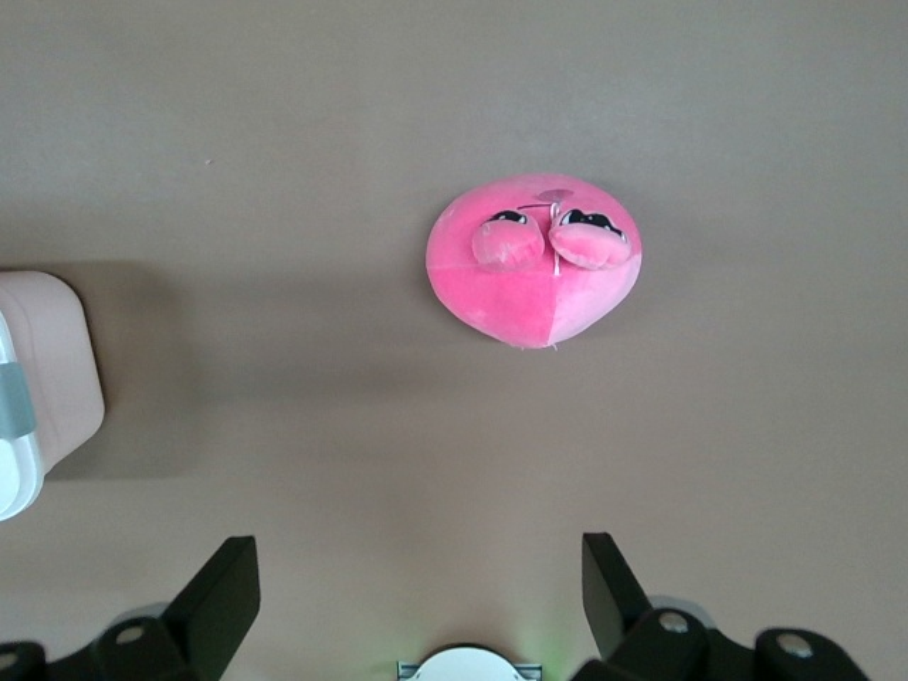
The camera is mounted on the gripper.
(1) Suppose something hits the toy on the side opposite the lid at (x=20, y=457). Does the toy move left or right in the image? Answer in JSON.
Solution: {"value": "left"}
(2) If the image were rotated 180 degrees, which side of the lid would the toy be on, right or left? Answer in JSON.
Solution: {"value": "left"}
